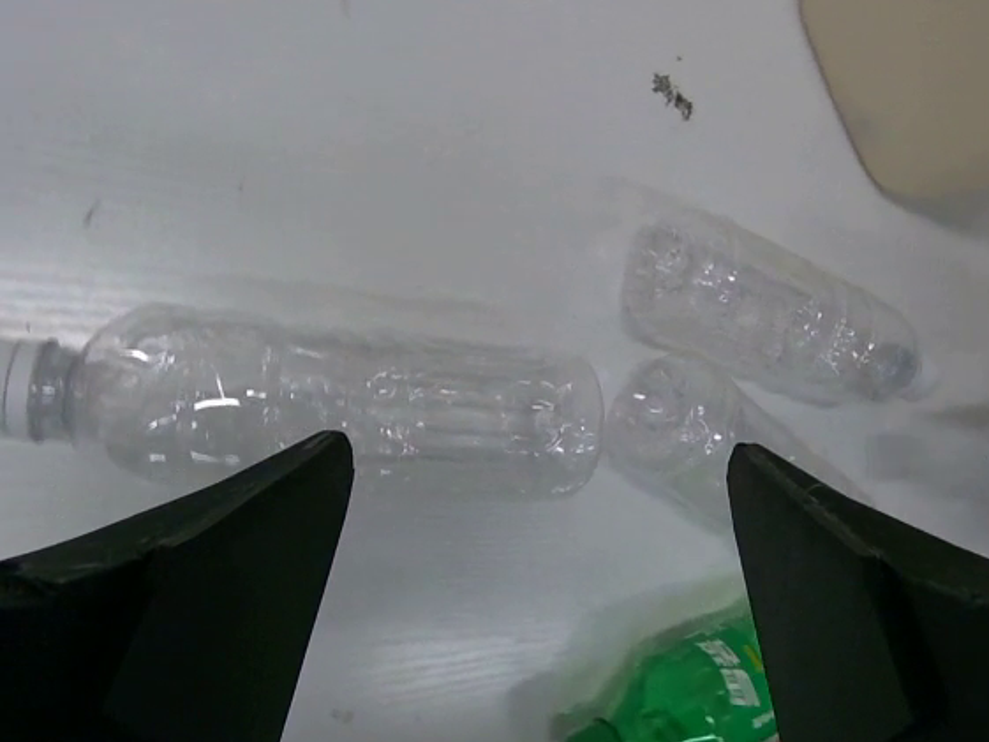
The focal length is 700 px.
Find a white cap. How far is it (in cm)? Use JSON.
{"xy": [18, 353], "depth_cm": 22.6}
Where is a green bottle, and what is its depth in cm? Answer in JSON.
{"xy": [688, 712], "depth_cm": 31.4}
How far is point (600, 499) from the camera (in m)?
0.343
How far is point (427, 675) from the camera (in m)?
0.296
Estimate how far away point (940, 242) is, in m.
0.497
